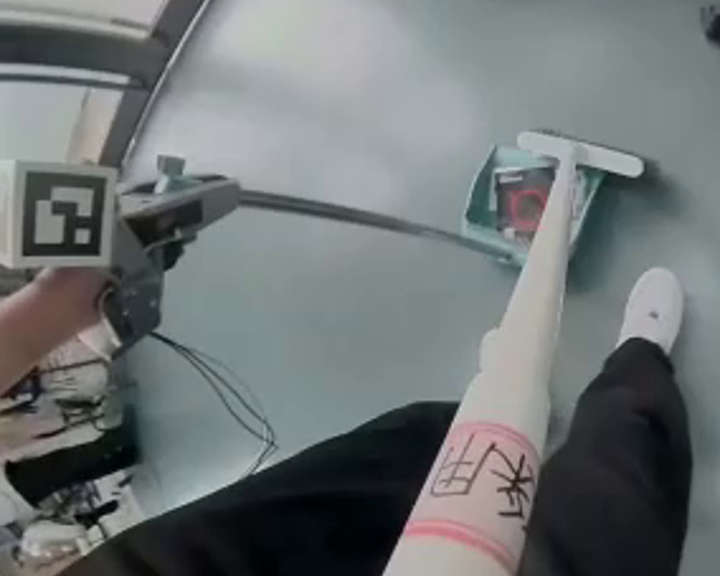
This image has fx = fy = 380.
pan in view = Yes.
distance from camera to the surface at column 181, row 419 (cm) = 185
